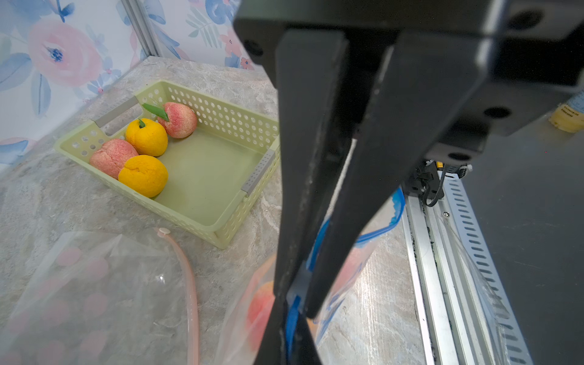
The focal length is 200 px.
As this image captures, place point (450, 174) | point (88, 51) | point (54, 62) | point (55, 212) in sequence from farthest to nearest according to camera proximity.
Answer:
point (88, 51)
point (54, 62)
point (450, 174)
point (55, 212)

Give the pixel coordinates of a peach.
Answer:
(259, 311)

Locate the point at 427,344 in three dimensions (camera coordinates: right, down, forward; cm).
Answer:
(17.4, 18.5, 25.3)

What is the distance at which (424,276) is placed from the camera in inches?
11.79

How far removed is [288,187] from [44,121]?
0.650m

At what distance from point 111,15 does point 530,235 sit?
1.018m

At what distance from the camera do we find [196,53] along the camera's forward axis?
25.58 inches

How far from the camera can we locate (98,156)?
32.1cm

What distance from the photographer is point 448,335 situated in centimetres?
25.9

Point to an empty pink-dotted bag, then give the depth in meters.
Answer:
[94,284], 0.267 meters

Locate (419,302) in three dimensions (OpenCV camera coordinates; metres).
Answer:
(0.180, 0.150, 0.279)

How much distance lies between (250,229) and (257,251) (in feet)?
0.118

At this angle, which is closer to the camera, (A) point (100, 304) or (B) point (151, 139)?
(A) point (100, 304)

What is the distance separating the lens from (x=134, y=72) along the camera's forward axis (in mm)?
579

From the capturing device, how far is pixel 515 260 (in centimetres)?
31.5

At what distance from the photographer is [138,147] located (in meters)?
0.364

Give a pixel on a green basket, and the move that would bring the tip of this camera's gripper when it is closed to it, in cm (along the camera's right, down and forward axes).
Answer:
(217, 113), offset (-13.7, -18.0, 30.4)

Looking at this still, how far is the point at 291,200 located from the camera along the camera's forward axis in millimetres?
63

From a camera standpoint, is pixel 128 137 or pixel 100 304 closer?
pixel 100 304

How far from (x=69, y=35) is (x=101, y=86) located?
106 mm
